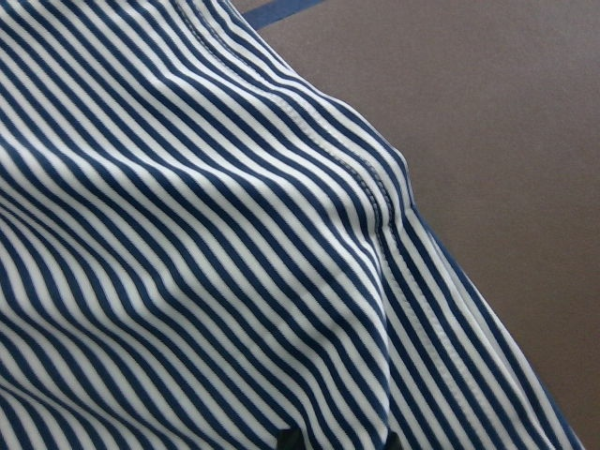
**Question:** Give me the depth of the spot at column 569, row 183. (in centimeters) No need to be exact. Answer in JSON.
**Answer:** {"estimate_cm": 17}

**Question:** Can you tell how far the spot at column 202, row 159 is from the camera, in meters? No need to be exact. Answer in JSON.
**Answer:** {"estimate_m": 0.17}

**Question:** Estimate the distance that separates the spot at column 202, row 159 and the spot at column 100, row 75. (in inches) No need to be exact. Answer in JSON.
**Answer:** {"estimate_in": 2}

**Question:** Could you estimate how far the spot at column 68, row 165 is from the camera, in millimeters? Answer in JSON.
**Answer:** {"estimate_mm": 158}

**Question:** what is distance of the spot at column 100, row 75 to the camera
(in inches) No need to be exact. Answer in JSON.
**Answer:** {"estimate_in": 7}

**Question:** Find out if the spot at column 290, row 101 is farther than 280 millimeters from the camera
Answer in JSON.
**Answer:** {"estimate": false}

